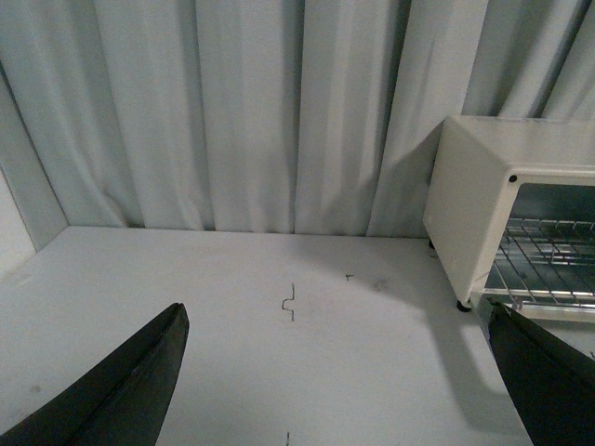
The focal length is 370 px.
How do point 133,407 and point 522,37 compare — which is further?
point 522,37

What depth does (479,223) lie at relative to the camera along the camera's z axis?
39.0 centimetres

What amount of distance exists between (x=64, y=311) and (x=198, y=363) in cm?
19.6

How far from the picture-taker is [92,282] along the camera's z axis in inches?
19.71

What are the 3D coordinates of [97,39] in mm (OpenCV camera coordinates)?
(-248, -235, 456)

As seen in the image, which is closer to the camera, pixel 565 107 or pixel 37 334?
pixel 37 334

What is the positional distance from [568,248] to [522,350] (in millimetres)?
536

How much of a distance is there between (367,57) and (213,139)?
0.748 feet

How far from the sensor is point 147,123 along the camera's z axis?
0.500m

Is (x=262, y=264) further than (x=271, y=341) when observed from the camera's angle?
Yes

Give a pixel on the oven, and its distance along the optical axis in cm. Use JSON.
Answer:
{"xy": [493, 214], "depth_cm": 36.3}

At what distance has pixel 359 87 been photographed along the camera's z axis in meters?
0.472

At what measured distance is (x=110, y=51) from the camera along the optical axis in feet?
1.471

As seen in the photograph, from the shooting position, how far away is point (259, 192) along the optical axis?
563 mm

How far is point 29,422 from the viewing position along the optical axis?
0.061 metres

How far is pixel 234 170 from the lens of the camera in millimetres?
540

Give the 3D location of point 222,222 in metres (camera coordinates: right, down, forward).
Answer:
(-0.119, -0.009, 0.597)

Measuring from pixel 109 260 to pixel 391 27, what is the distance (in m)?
0.494
